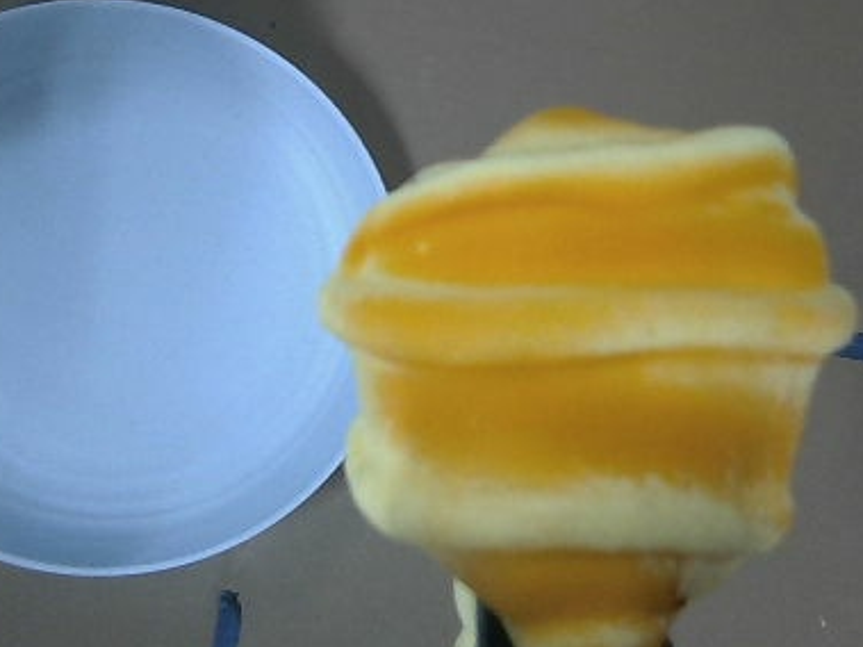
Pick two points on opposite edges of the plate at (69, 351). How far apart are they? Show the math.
True size ~ 21.0 cm
Edge pixels: (44, 568), (116, 1)
Apparent size = sqrt((116 - 44)**2 + (568 - 1)**2) = 572 px
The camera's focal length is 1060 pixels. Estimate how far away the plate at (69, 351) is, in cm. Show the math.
Distance from the camera = focal length * true size / apparent size = 1060 * 21.0 / 572 = 38.9 cm
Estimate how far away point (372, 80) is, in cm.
39.5
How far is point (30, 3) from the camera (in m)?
0.409
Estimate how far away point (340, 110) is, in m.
0.397
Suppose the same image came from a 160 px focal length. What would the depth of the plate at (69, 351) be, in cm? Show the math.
Distance from the camera = focal length * true size / apparent size = 160 * 21.0 / 572 = 5.9 cm
